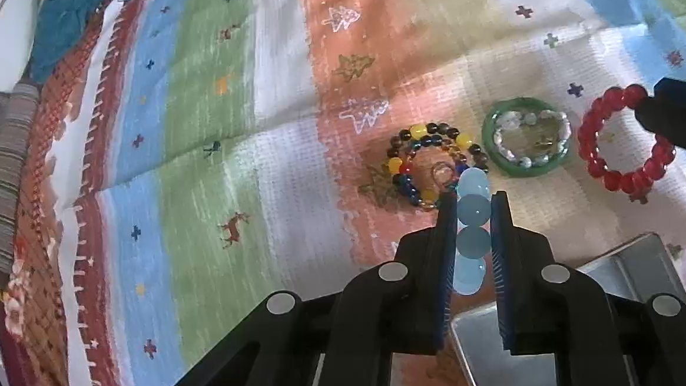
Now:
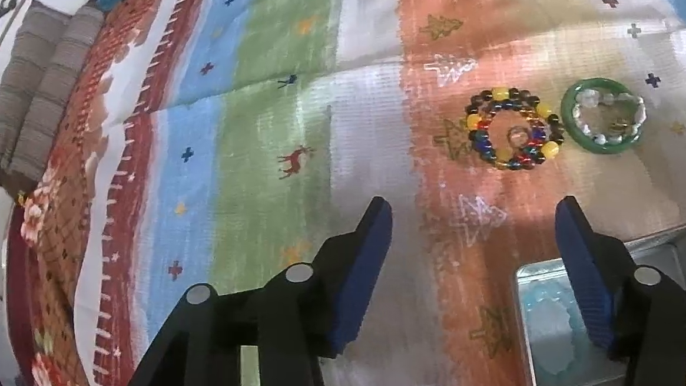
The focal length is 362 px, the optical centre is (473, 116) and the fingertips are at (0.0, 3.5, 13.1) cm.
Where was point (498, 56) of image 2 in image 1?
[411, 92]
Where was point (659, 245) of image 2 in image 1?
[603, 259]
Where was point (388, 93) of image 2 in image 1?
[308, 148]
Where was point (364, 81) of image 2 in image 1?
[284, 139]
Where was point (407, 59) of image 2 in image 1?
[322, 108]
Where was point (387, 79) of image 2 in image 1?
[306, 133]
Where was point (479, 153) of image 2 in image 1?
[405, 196]
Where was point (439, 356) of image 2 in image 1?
out of view
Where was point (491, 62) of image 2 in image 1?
[405, 100]
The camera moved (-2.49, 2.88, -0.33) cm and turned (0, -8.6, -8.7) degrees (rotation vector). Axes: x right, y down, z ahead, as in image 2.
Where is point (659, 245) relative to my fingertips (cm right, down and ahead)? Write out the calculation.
Same point in image 1: (603, 259)
Lens distortion: large, but it has little effect on this depth
With the camera's turn undone = (603, 259) rotated by (0, 8.6, 8.7) degrees = (643, 292)
Disparity in y = 292 - 245 = 47 px
Pixels from centre = 292 - 116 = 176 px
Depth = (focal length * move down - pixels from centre * move ahead) / disparity = (362 * 2.88 - 176 * (-0.33)) / 47 = (1042.56 - (-58.08)) / 47 = 1100.64 / 47 = 23.4 cm
Right of the camera ≈ 14.0 cm
Down from the camera ≈ 9.7 cm
Offset = (right, down, depth) - fingertips = (14.0, 9.7, 23.4) - (0.0, 3.5, 13.1) = (14.0, 6.2, 10.3) cm
Between the fingers? no
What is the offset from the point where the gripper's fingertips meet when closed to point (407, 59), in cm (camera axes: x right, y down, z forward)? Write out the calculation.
Same point in image 1: (322, 108)
Lens distortion: small
With the camera's turn undone = (322, 108) rotated by (0, 8.6, 8.7) degrees = (385, 91)
Disparity in y = 91 - 59 = 32 px
Pixels from centre = 91 - 116 = -25 px
Depth = (focal length * move down - pixels from centre * move ahead) / disparity = (362 * 2.88 - (-25) * (-0.33)) / 32 = (1042.56 - 8.25) / 32 = 1034.31 / 32 = 32.3 cm
Right of the camera ≈ -6.0 cm
Down from the camera ≈ -5.2 cm
Offset = (right, down, depth) - fingertips = (-6.0, -5.2, 32.3) - (0.0, 3.5, 13.1) = (-6.0, -8.7, 19.2) cm
Between the fingers? no
